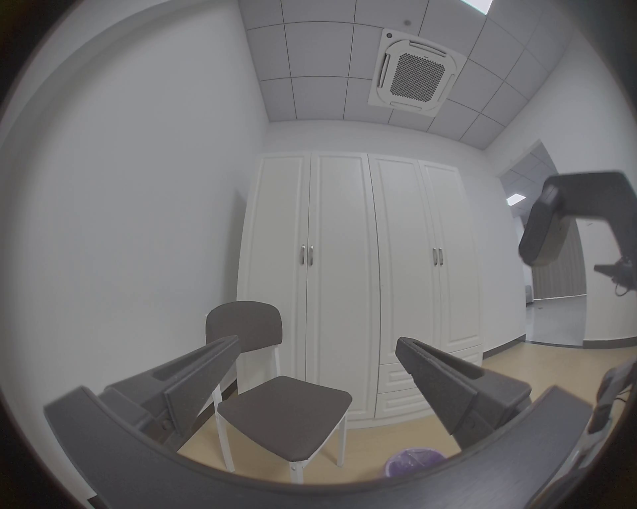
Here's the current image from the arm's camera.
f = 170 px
proximity winner the point at (181, 139) vs the point at (332, 148) ... the point at (181, 139)
proximity winner the point at (314, 177) vs the point at (346, 335) ... the point at (346, 335)
the point at (458, 213) distance from viewpoint ... 98.8 cm
the point at (206, 297) distance from viewpoint ... 91.5 cm
the point at (417, 304) distance from viewpoint ... 87.7 cm
distance from the point at (181, 139) to the point at (458, 213) ... 174.2 cm
